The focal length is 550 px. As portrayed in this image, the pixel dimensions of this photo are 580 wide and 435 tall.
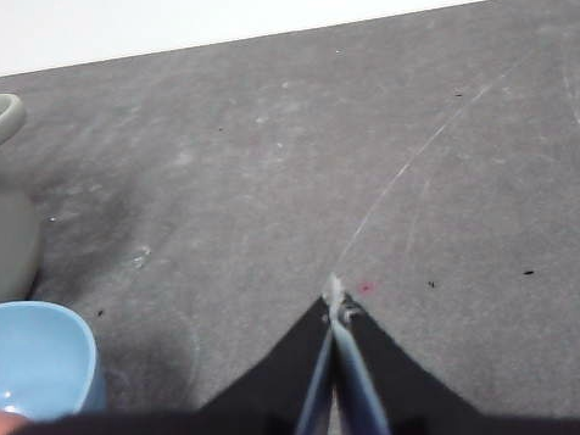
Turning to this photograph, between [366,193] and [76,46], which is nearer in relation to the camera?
[366,193]

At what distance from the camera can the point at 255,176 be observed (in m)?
0.443

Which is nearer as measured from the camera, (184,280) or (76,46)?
(184,280)

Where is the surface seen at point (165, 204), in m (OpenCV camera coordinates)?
(-0.096, -0.011, 0.434)

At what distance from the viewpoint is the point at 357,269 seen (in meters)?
0.325

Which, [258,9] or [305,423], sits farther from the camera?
[258,9]

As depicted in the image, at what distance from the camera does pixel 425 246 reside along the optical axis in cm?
32.9

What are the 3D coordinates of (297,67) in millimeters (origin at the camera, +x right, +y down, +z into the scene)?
(9, -173, 629)

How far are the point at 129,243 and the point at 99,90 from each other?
0.355m

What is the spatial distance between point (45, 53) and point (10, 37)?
4.8 cm

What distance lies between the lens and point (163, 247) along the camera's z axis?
15.17 inches

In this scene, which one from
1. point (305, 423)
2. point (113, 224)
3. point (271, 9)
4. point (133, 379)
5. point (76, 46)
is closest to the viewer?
point (305, 423)

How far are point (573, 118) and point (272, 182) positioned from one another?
0.794 ft

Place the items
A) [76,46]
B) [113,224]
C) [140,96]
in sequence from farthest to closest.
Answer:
[76,46]
[140,96]
[113,224]

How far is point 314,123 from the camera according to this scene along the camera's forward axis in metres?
0.501

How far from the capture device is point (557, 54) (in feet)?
1.704

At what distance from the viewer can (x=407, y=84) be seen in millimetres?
530

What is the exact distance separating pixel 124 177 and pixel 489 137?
305mm

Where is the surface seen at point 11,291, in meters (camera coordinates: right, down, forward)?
(-0.154, 0.041, 0.324)

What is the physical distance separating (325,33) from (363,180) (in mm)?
382

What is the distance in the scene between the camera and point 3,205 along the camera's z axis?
322 millimetres

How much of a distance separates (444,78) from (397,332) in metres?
0.327

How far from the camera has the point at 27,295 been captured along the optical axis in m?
0.346
